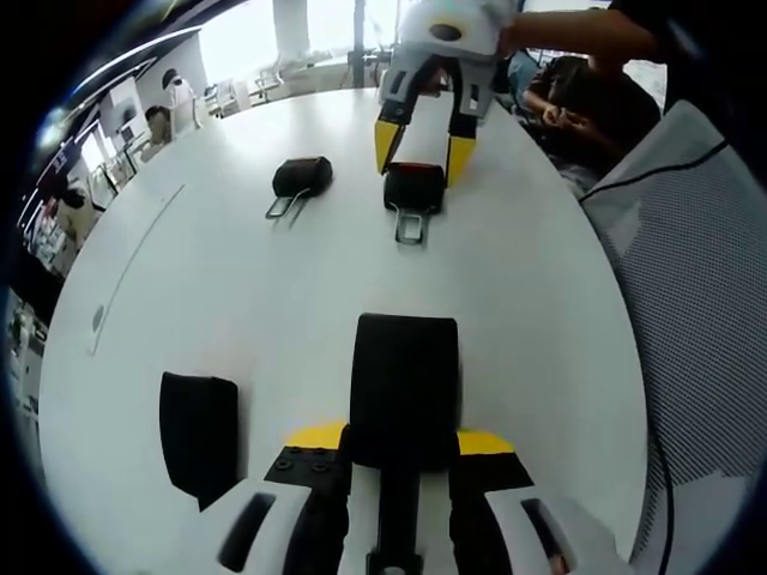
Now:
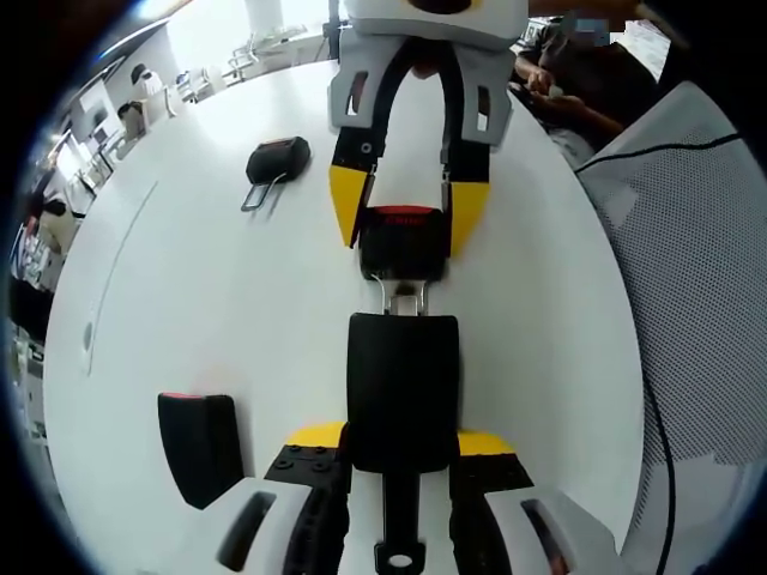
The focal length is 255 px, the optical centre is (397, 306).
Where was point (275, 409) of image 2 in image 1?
[278, 400]
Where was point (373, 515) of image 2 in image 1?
[368, 522]
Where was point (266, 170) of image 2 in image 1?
[292, 182]
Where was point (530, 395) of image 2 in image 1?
[532, 403]
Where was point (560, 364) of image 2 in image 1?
[561, 375]
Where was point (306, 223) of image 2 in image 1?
[325, 233]
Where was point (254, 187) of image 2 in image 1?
[278, 199]
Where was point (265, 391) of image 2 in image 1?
[271, 382]
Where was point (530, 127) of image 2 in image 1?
[537, 159]
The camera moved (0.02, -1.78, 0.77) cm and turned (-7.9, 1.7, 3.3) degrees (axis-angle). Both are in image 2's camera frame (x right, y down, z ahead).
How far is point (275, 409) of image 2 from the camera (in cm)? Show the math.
Match in image 1: (278, 400)
Lens distortion: too large to triangulate
Estimated depth ≈ 11.9 cm
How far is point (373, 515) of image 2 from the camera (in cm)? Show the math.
Match in image 1: (368, 522)
Lens distortion: too large to triangulate
Estimated depth ≈ 10.1 cm
